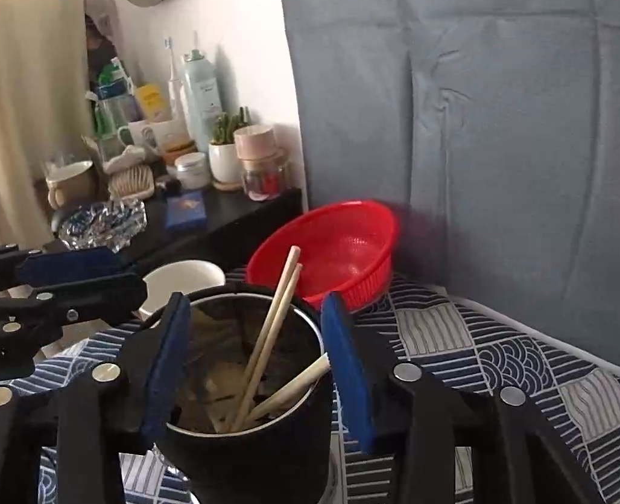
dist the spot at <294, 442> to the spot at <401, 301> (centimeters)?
Just about 30.3 centimeters.
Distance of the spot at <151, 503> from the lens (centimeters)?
Close to 22.9 centimeters.
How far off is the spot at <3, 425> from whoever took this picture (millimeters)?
It's roughly 51 millimeters from the lens.
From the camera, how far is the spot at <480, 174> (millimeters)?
Approximately 334 millimeters.
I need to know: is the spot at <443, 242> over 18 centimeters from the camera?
Yes.
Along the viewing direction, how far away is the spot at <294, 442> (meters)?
About 0.152 meters from the camera.
